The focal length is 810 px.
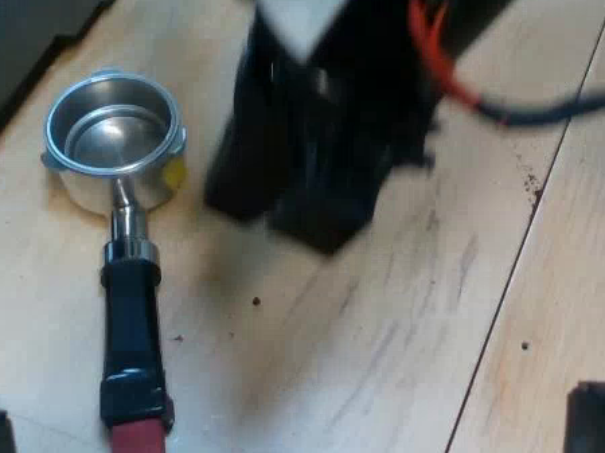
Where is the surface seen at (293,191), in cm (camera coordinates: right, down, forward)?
(-0.2, -0.9, 20.7)

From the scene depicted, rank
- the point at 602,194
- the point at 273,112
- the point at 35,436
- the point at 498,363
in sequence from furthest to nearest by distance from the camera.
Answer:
the point at 602,194 > the point at 498,363 > the point at 35,436 > the point at 273,112

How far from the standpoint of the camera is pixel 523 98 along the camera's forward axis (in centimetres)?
43.5

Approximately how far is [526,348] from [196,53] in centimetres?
22.3

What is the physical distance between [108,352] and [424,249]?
0.154 meters

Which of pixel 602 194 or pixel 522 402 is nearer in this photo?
pixel 522 402

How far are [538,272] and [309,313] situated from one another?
0.109 m

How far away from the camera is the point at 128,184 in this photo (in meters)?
0.353

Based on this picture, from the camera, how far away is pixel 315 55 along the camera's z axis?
0.216m

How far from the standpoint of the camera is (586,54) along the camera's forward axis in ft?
1.491

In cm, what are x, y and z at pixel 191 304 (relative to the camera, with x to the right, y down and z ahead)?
(-4.9, 3.5, 36.0)

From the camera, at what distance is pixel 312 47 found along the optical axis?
0.215 metres

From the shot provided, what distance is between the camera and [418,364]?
0.354 meters

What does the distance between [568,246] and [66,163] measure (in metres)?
0.233

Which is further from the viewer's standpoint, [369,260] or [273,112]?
[369,260]

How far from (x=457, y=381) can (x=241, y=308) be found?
10.0 cm

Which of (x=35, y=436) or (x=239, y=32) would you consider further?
(x=239, y=32)

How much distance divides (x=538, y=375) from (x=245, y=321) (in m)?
0.130

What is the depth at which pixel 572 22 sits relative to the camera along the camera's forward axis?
46.5 centimetres

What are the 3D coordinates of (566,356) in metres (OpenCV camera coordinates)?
(0.116, 0.058, 0.363)

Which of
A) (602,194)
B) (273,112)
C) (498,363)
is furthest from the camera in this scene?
(602,194)

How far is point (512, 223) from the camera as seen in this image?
396mm

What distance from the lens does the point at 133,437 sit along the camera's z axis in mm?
306
